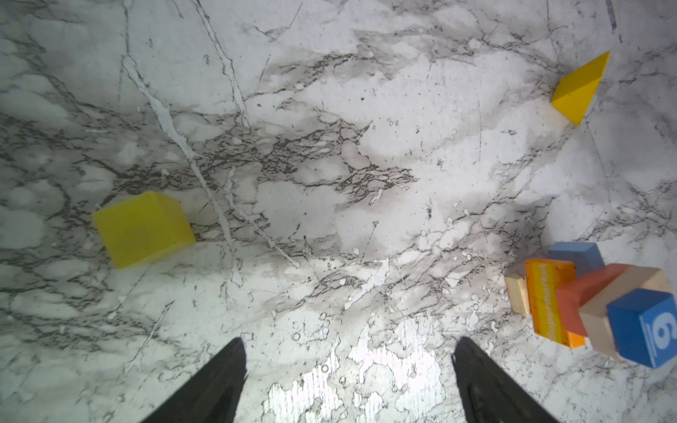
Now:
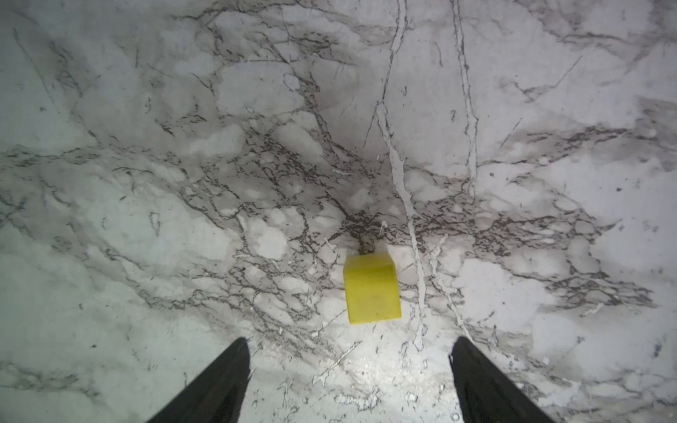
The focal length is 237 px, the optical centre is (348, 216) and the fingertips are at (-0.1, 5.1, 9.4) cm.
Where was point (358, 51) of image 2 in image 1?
[85, 9]
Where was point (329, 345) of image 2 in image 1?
[135, 321]
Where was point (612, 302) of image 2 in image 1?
[388, 186]
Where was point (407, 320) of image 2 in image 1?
[218, 261]
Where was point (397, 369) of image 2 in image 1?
[222, 314]
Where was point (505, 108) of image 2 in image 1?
[253, 48]
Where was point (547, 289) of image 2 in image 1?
[337, 190]
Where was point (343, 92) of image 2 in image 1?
[77, 50]
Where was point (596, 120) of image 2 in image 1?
[328, 49]
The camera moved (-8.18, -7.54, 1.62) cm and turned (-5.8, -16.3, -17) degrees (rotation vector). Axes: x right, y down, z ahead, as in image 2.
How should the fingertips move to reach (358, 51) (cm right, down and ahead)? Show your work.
In image 1: (85, 9)
Lens distortion: small
Corrected for the turn = (85, 9) rotated by (5.8, 16.3, 17) degrees = (245, -42)
Parallax in x = 245 - 358 = -113 px
Pixels from centre = 245 - 348 = -103 px
Depth = (focal length * move right - pixels from centre * move ahead) / parallax = (237 * (-8.18) - (-103) * 1.62) / (-113) = (-1938.66 - (-166.86)) / (-113) = -1771.8 / (-113) = 15.7 cm
Right of the camera: about 0.7 cm
Down from the camera: about -10.3 cm
Offset = (right, down, depth) - fingertips = (0.7, -10.3, 15.7) - (-0.1, 5.1, 9.4) = (0.8, -15.4, 6.3) cm
Is that point where the fingertips would close? no
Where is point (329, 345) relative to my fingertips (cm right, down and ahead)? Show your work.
In image 1: (135, 321)
Lens distortion: small
Corrected for the turn = (135, 321) rotated by (5.8, 16.3, 17) degrees = (224, 234)
Parallax in y = 234 - 345 = -111 px
Pixels from centre = 234 - 216 = 18 px
Depth = (focal length * move down - pixels from centre * move ahead) / parallax = (237 * (-7.54) - 18 * 1.62) / (-111) = (-1786.98 - 29.16) / (-111) = -1816.14 / (-111) = 16.4 cm
Right of the camera: about -1.3 cm
Down from the camera: about 8.4 cm
Offset = (right, down, depth) - fingertips = (-1.3, 8.4, 16.4) - (-0.1, 5.1, 9.4) = (-1.2, 3.3, 7.0) cm
Is that point where the fingertips would close? no
